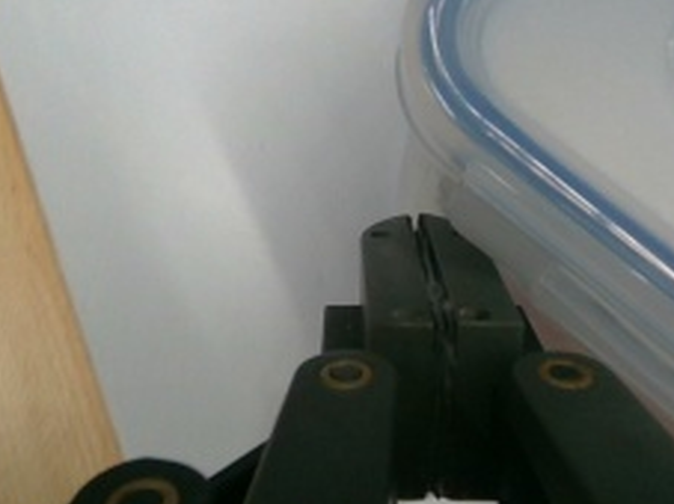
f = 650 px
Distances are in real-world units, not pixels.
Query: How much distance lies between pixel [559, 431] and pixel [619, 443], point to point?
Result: around 0.5 centimetres
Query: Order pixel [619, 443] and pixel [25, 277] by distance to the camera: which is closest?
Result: pixel [619, 443]
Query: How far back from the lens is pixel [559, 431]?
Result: around 6.3 centimetres
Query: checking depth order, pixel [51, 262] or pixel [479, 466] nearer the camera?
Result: pixel [479, 466]
